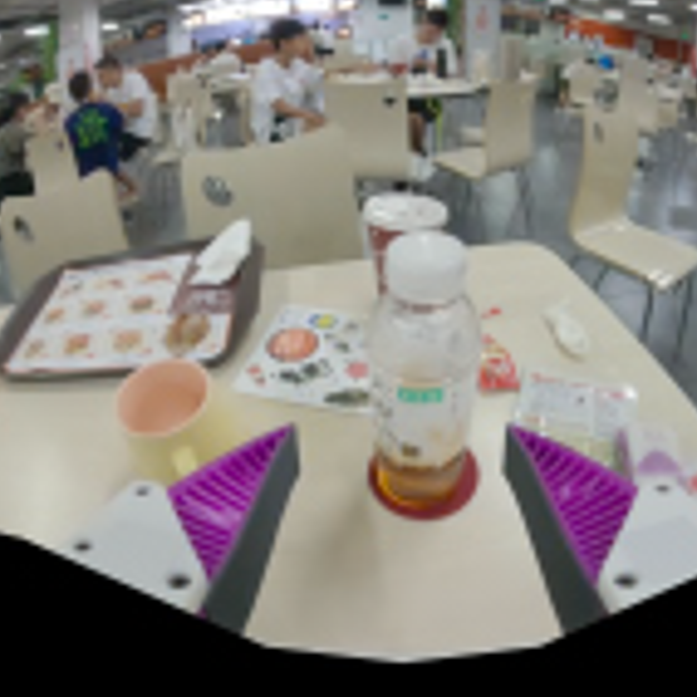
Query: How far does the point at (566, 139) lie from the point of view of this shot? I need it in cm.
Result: about 402.0 cm
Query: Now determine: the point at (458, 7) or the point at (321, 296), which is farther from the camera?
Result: the point at (458, 7)
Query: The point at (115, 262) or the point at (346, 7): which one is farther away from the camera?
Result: the point at (346, 7)
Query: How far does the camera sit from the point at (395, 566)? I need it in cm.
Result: about 28.1 cm
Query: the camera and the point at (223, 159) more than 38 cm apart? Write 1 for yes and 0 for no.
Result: 1
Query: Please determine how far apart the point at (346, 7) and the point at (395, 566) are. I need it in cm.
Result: about 809.5 cm
